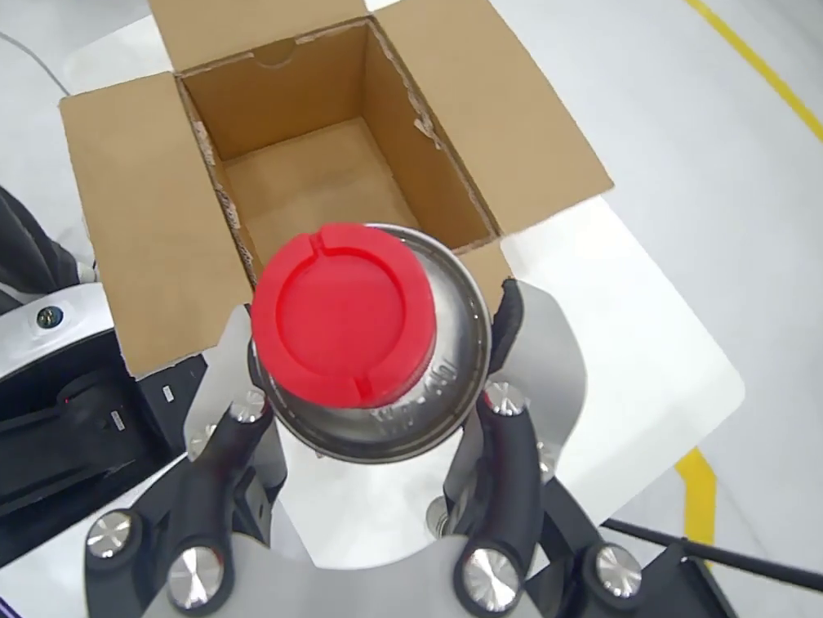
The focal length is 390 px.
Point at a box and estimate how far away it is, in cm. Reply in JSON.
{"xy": [299, 109], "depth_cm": 51.6}
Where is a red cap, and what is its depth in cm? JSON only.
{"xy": [343, 311], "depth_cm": 8.1}
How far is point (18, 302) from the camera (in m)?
0.885
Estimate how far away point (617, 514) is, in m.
1.049
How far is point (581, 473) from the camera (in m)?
0.473
